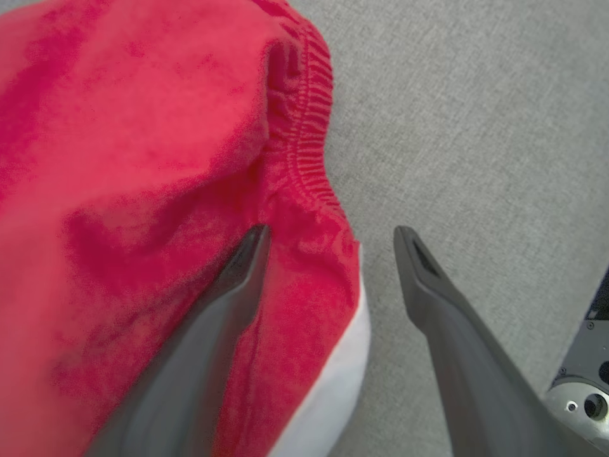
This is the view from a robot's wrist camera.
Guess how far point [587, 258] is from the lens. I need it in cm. Around 13.2 centimetres
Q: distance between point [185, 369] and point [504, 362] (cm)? Around 6.4 centimetres
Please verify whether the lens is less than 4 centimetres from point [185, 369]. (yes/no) No
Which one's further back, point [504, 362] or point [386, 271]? Point [386, 271]
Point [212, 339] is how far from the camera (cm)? Around 6.9 centimetres
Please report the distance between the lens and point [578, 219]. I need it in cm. Around 13.1 centimetres
